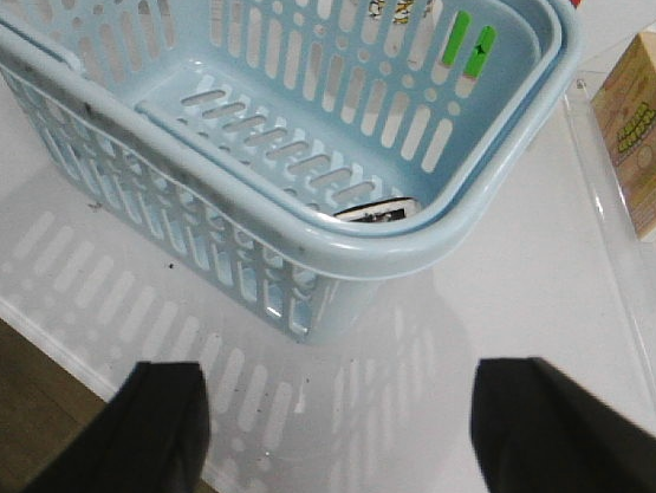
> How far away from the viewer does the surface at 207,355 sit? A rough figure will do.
About 15 in from the camera.
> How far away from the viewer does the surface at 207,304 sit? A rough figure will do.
About 16 in from the camera.
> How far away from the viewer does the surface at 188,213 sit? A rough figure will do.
About 13 in from the camera.
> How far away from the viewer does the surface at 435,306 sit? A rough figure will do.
About 17 in from the camera.
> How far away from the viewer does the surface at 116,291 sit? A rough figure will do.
About 16 in from the camera.
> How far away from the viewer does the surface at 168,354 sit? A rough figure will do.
About 15 in from the camera.
